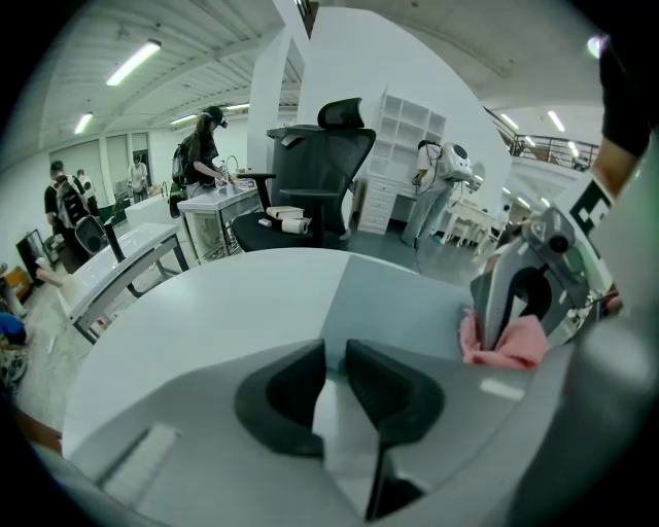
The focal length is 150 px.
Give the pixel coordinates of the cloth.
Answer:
(505,348)

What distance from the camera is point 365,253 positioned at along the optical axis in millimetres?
1901

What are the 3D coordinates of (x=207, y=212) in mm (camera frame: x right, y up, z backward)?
(-1036, 395, -1038)

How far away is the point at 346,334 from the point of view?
0.121 m

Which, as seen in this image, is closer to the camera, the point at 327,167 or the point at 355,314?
the point at 355,314

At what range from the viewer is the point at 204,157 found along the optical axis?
4.268 ft

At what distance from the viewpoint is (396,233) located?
2588 millimetres

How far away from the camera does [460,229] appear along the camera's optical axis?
8.244ft

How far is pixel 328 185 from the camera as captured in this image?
37.83 inches

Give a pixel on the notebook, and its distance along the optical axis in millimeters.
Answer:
(412, 309), 139 millimeters

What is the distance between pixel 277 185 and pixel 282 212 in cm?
60.6

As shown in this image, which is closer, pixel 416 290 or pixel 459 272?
pixel 416 290

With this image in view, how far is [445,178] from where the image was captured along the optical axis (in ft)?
5.241

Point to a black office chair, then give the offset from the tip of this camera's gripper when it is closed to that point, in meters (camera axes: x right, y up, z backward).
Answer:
[320,174], offset (-0.094, 0.653, -0.883)

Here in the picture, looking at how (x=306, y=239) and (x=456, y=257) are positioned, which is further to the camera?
(x=456, y=257)

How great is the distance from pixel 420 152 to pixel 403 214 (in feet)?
4.206

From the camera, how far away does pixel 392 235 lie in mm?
2501

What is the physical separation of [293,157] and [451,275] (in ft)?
7.755

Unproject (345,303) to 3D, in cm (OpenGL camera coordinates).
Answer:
(1.2, -4.0, -14.0)

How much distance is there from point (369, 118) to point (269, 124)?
60.48 inches
